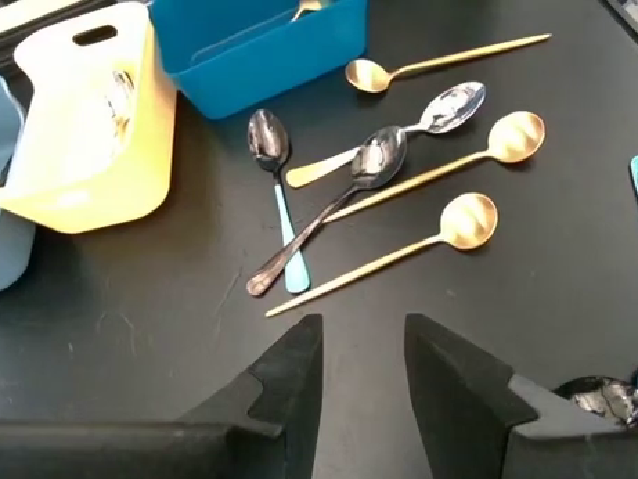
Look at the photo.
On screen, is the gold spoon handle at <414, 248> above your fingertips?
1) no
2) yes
2) yes
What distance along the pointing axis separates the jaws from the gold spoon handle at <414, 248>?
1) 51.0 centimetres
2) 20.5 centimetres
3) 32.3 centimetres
2) 20.5 centimetres
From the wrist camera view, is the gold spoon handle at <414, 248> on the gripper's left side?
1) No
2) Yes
1) No
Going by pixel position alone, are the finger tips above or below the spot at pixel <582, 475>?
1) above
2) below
1) above
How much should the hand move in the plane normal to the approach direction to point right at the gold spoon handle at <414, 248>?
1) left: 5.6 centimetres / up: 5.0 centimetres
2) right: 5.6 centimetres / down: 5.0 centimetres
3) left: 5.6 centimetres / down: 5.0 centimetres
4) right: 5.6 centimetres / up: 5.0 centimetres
2) right: 5.6 centimetres / down: 5.0 centimetres
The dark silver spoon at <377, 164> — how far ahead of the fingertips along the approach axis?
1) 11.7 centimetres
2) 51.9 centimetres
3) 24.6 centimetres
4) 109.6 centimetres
3) 24.6 centimetres
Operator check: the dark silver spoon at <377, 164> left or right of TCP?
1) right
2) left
1) right
